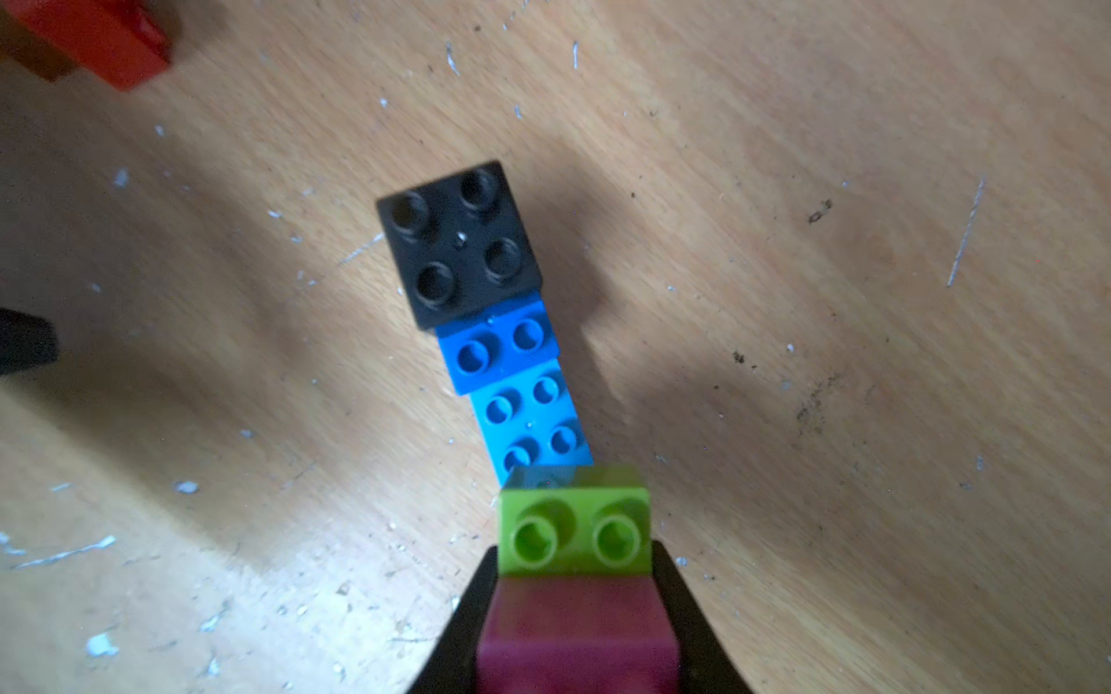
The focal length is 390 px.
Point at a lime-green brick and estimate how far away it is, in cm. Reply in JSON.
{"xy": [573, 514], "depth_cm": 7.2}
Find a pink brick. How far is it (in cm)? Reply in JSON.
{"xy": [580, 634], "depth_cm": 5.9}
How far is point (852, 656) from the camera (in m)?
0.152
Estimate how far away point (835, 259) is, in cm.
16.5
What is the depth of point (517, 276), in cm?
9.7
